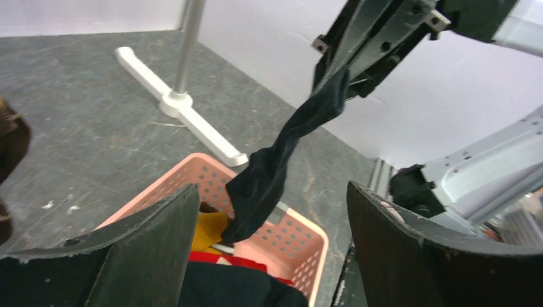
depth at the sock seen at <255, 188>: 22.3 centimeters
the sock seen at <255, 188> offset from gripper (L/R): Left 1.4 centimeters
